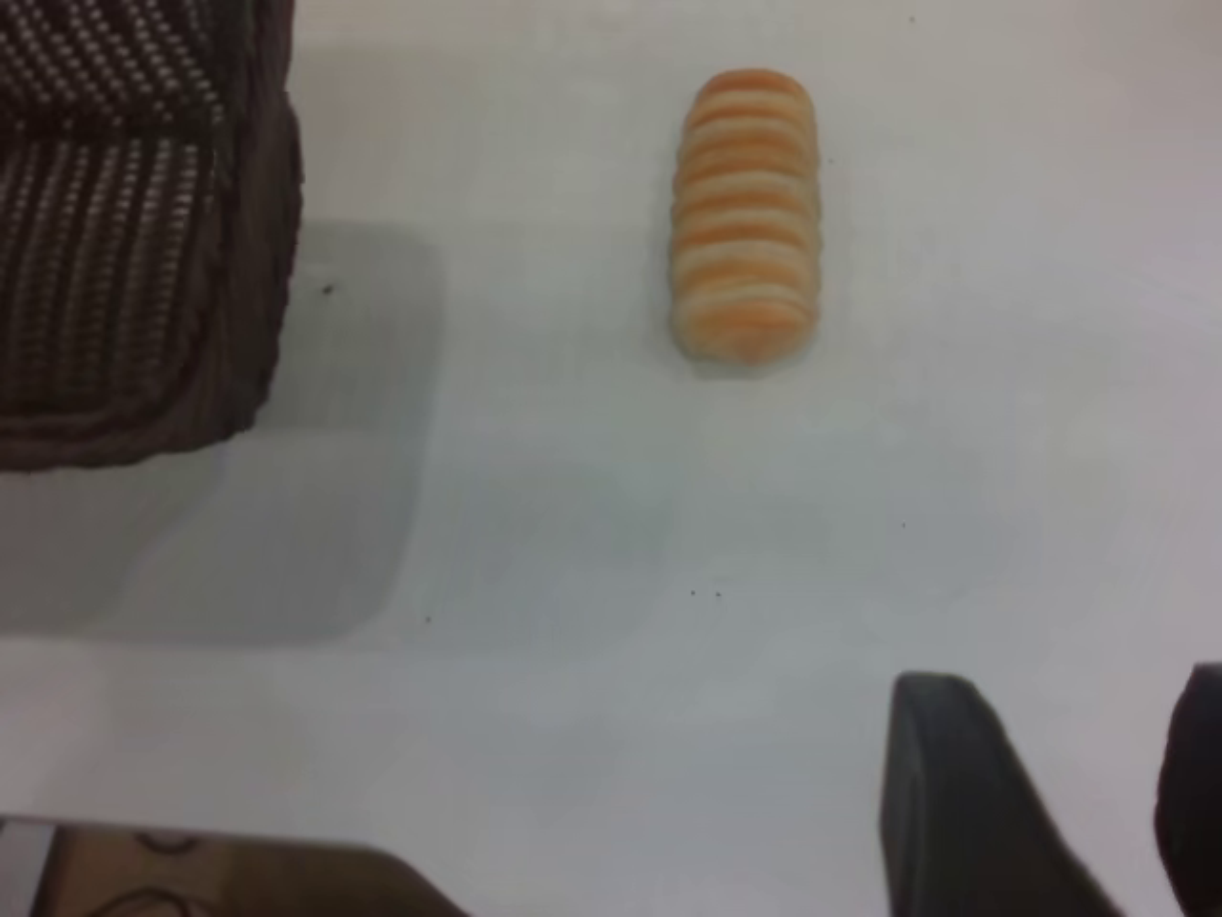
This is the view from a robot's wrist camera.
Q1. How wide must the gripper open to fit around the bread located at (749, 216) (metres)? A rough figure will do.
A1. 0.06 metres

